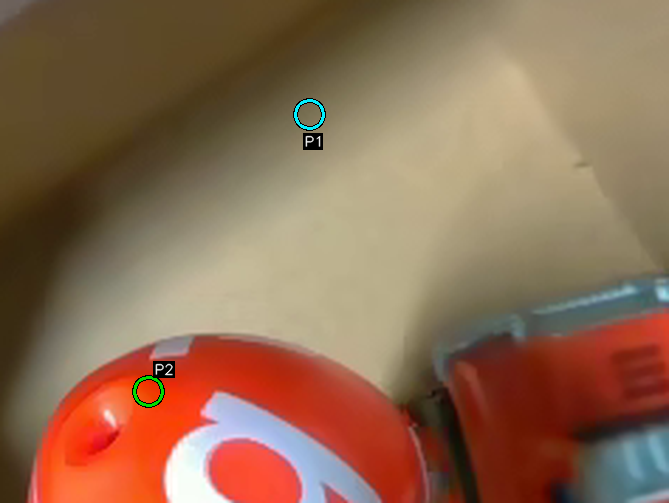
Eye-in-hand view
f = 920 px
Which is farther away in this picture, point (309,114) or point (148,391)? point (309,114)
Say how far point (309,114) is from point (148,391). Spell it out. five inches
